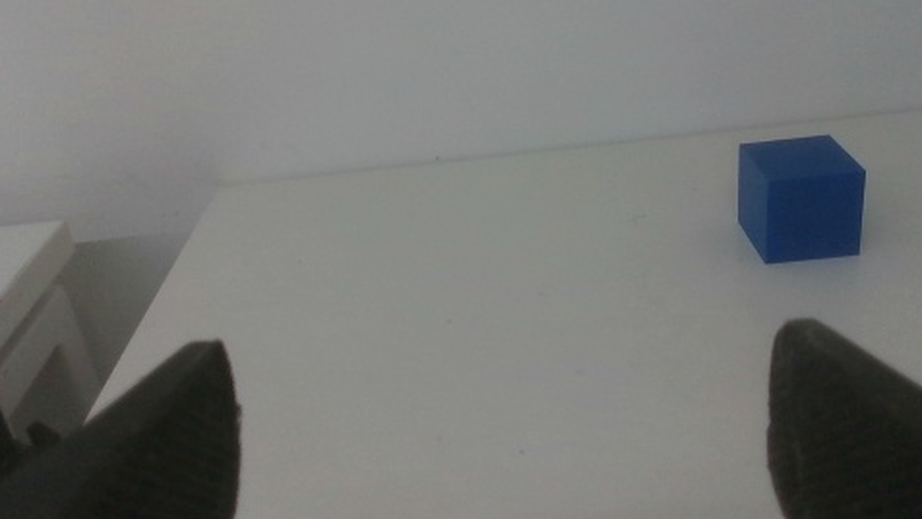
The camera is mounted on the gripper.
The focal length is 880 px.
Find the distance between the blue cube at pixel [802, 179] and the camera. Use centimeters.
45.5 cm
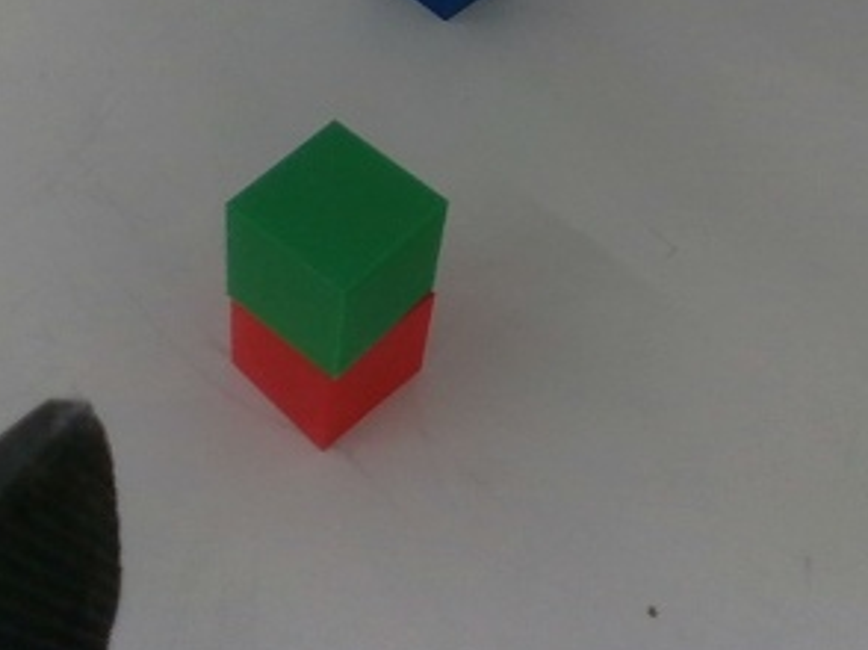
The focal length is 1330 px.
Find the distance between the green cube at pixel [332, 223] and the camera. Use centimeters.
41.7 cm
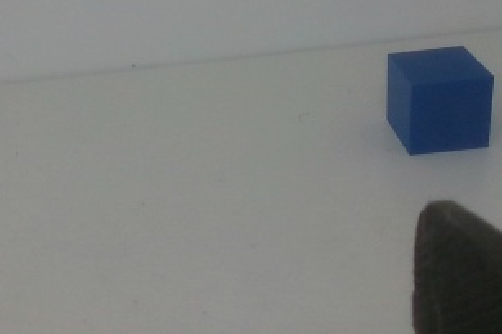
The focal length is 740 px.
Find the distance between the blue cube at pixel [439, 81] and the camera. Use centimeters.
45.8 cm
